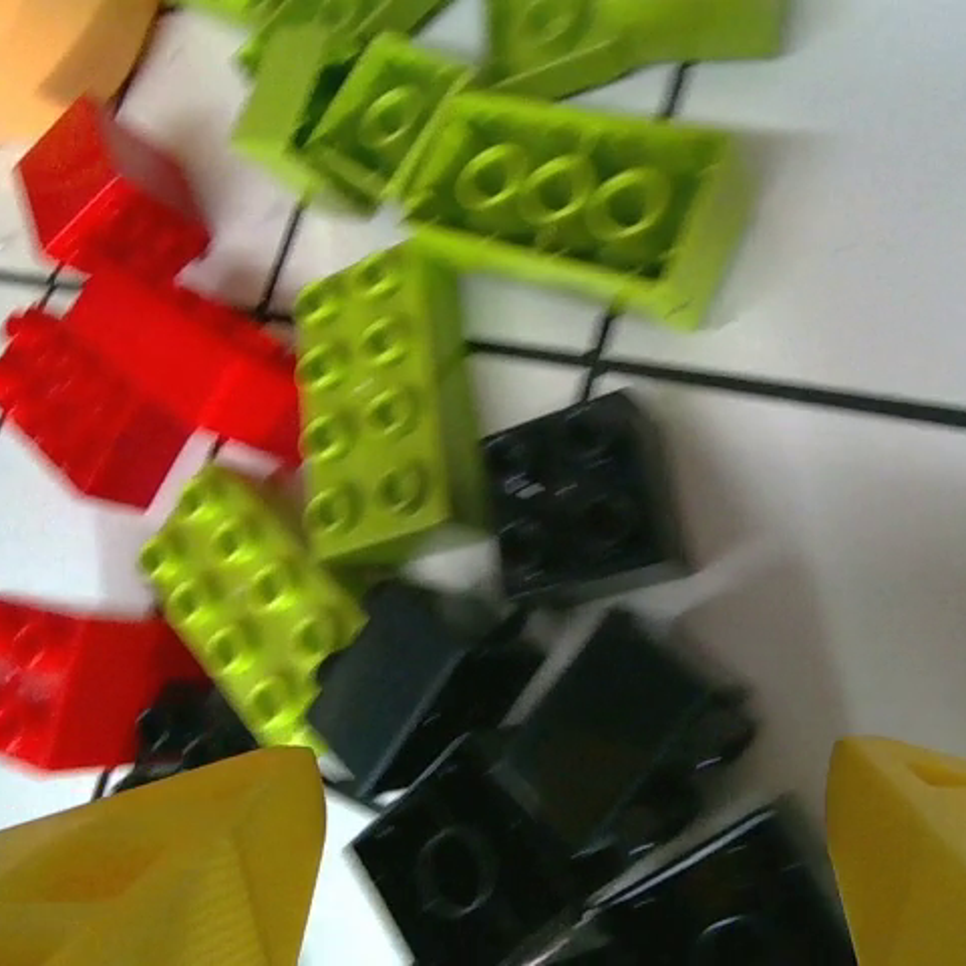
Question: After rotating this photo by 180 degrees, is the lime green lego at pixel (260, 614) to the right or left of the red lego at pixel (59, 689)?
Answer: left

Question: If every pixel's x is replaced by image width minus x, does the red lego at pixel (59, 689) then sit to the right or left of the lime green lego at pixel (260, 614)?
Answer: right

